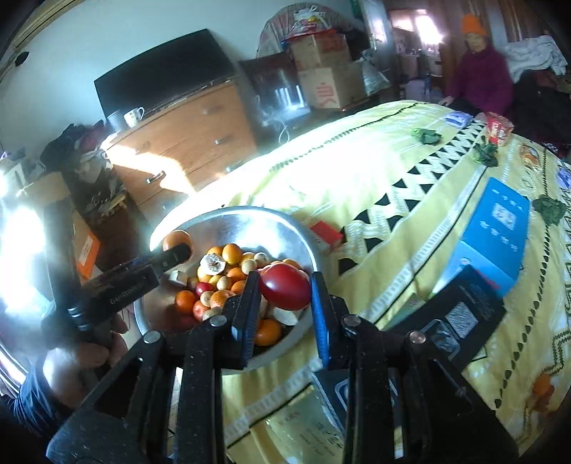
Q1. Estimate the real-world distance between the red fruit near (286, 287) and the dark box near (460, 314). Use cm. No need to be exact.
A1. 15 cm

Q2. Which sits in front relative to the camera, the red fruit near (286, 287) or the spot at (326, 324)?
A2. The spot at (326, 324)

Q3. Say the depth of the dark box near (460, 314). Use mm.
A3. 125 mm

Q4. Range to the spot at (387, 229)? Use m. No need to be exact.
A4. 0.37 m

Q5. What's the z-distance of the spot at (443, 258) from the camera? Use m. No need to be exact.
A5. 0.29 m

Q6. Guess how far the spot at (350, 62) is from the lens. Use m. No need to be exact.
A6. 1.31 m

